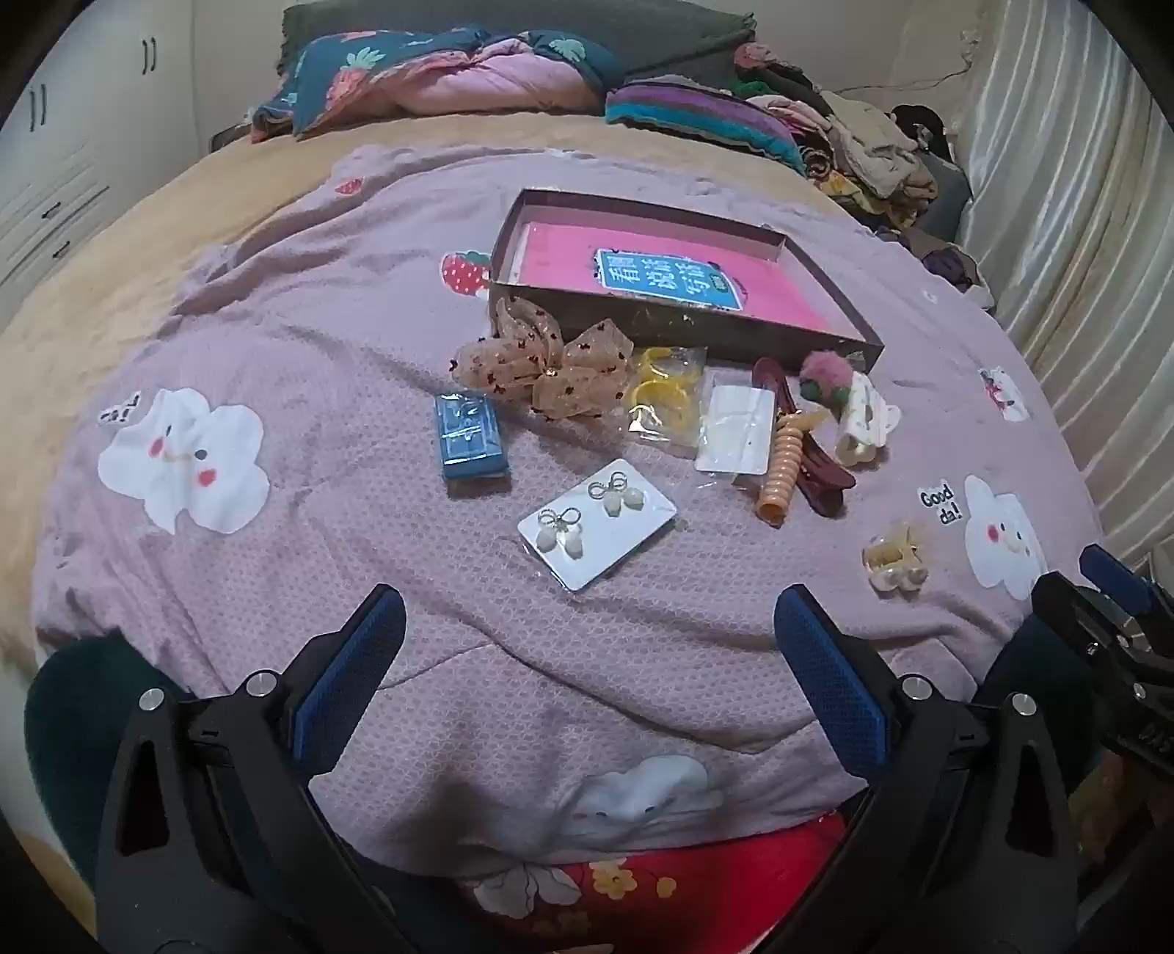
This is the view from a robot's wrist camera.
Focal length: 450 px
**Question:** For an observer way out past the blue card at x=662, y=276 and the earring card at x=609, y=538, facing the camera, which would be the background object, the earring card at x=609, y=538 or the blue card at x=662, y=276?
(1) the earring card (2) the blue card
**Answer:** (1) the earring card

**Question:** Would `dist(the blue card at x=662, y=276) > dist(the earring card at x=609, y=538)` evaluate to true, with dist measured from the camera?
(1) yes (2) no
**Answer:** (1) yes

